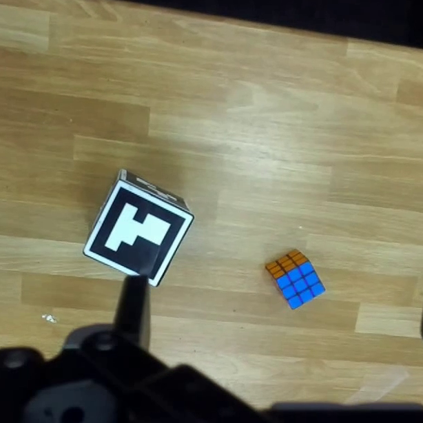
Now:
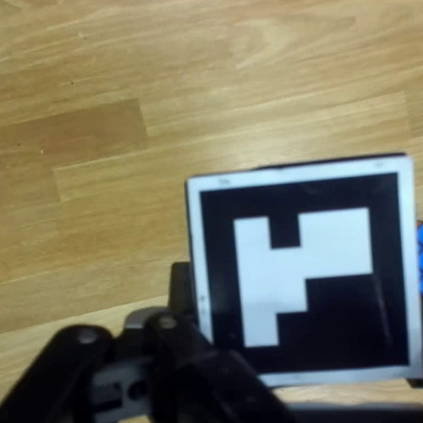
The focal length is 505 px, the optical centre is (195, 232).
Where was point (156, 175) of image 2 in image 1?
[144, 164]
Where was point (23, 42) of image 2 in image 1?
[83, 40]
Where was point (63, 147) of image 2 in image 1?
[87, 123]
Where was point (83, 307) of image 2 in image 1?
[64, 236]
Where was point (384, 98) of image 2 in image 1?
[318, 167]
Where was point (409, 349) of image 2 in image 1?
moved
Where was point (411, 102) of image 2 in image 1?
[335, 176]
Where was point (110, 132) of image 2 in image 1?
[123, 124]
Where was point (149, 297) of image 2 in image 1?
hidden
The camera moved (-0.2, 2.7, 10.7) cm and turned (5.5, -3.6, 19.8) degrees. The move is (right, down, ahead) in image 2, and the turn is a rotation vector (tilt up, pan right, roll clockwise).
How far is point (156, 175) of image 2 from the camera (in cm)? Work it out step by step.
In image 1: (144, 164)
Lens distortion: small
With the camera's turn undone = (144, 164) rotated by (-5.5, 3.6, -19.8) degrees = (164, 228)
Shift in y = 228 - 175 = 53 px
Pixels from centre = 228 - 232 = -4 px
Depth = (focal length × move down - pixels from centre × move ahead) / shift = (505 × 2.7 - (-4) × 10.7) / 53 = (1363.5 - (-42.8)) / 53 = 1406.3 / 53 = 26.5 cm
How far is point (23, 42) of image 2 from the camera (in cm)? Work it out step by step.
In image 1: (83, 40)
Lens distortion: small
With the camera's turn undone = (83, 40) rotated by (-5.5, 3.6, -19.8) degrees = (70, 137)
Shift in y = 137 - 42 = 95 px
Pixels from centre = 137 - 232 = -95 px
Depth = (focal length × move down - pixels from centre × move ahead) / shift = (505 × 2.7 - (-95) × 10.7) / 95 = (1363.5 - (-1016.5)) / 95 = 2380 / 95 = 25.1 cm
